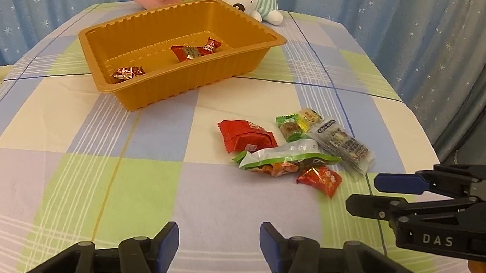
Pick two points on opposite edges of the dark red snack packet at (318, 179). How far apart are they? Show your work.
True size ≈ 2.5 cm
Endpoints: (315, 188), (325, 166)
Size in the image = sqrt((325 - 315)^2 + (188 - 166)^2) = 24 px
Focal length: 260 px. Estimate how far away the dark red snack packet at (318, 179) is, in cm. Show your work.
Distance from the camera = focal length * true size / size in the image = 260 * 2.5 / 24 = 27.1 cm
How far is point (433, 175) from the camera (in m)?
0.17
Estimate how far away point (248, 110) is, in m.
0.34
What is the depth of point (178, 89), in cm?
33.3
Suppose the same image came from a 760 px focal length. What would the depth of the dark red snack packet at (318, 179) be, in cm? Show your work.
Distance from the camera = focal length * true size / size in the image = 760 * 2.5 / 24 = 79.2 cm
